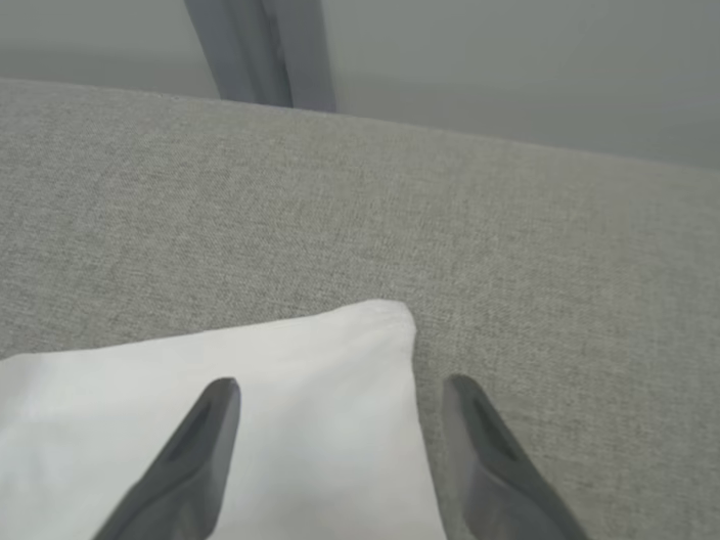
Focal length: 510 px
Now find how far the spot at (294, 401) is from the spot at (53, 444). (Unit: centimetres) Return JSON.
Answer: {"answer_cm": 7.0}
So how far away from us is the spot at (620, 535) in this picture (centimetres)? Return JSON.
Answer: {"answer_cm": 13.0}
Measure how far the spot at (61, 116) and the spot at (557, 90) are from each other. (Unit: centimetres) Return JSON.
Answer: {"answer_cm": 37.0}
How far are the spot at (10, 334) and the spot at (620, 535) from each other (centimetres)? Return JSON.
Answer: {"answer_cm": 19.2}
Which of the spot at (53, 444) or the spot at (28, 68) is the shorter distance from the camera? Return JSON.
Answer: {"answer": "spot at (53, 444)"}
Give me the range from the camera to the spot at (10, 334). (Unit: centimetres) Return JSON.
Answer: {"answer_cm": 15.9}
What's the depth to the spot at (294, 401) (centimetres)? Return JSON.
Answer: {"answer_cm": 14.4}
